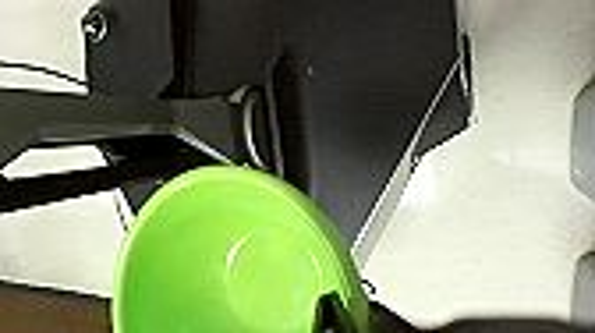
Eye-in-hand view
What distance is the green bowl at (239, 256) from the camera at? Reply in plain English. The camera's distance to the green bowl at (239, 256) comes out to 7.1 in.
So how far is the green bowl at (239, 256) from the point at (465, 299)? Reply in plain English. A string stretched from the green bowl at (239, 256) to the point at (465, 299) would measure 26.0 in.
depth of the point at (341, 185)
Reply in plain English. The estimated depth of the point at (341, 185) from the camera is 15.9 in.
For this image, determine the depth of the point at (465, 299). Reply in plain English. The point at (465, 299) appears at a camera distance of 26.3 in.
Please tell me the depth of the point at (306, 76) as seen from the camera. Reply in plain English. From the viewpoint of this photo, the point at (306, 76) is 16.6 in away.
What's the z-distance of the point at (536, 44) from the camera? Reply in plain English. Measured from the camera, the point at (536, 44) is 22.5 in away.
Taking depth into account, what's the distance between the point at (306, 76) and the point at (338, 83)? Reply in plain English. In the real scene, the point at (306, 76) and the point at (338, 83) are separated by 1.8 in, point to point.
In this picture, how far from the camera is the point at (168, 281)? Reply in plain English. The point at (168, 281) has a depth from the camera of 6.6 in.
